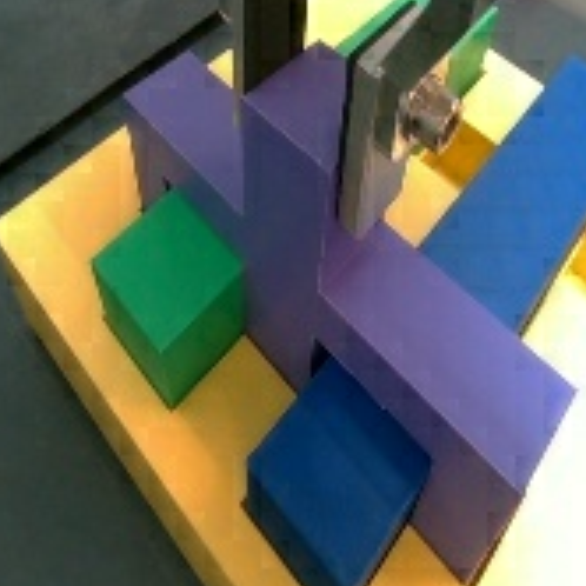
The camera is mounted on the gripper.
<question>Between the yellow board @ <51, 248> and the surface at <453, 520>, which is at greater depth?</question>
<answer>yellow board @ <51, 248></answer>
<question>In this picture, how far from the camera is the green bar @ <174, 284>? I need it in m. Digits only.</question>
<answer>0.174</answer>
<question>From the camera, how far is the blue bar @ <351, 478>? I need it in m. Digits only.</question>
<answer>0.146</answer>
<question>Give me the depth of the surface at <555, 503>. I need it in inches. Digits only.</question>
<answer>7.0</answer>
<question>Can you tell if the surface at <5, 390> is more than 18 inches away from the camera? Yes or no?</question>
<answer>no</answer>
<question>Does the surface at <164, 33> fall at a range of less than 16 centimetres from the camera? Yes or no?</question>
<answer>no</answer>
